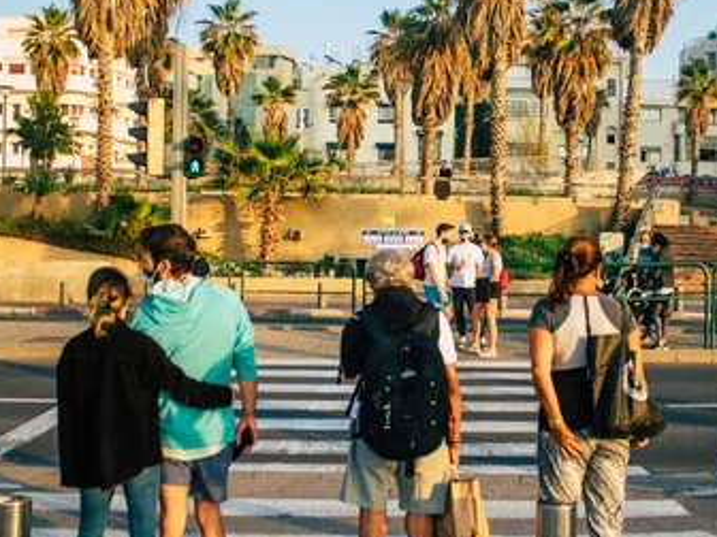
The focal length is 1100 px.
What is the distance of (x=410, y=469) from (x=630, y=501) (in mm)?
3636

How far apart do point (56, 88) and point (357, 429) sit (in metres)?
50.3

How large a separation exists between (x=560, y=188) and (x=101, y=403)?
3970cm

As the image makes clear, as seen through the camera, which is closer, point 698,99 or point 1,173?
point 1,173

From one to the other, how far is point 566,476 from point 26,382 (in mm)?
10279

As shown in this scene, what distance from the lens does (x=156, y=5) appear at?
1656 inches

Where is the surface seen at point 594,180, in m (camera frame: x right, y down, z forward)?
(10.15, -3.82, 46.67)

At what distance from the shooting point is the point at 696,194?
48.2 metres

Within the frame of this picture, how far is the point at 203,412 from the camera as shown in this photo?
17.3ft

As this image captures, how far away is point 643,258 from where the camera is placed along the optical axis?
17.3 meters

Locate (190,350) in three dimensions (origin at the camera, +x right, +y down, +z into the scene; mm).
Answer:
(-788, 389, 5290)

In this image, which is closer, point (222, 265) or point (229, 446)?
point (229, 446)

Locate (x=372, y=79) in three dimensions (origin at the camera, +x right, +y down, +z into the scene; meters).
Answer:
(0.73, -9.74, 56.74)

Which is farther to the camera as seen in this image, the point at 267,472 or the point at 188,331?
the point at 267,472

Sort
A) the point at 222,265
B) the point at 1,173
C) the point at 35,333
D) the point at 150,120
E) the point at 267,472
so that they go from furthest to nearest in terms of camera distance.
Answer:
the point at 1,173 > the point at 222,265 > the point at 35,333 > the point at 150,120 > the point at 267,472

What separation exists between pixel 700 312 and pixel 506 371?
30.6 feet

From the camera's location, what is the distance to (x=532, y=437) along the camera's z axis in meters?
10.5

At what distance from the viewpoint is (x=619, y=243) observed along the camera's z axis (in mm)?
25140

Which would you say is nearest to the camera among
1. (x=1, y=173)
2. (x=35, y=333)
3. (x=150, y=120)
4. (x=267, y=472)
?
(x=267, y=472)

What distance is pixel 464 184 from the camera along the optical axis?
43781 millimetres

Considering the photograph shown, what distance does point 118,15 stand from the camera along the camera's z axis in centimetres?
3616

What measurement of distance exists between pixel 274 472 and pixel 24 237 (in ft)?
108

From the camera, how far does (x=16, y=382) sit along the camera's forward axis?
46.5ft
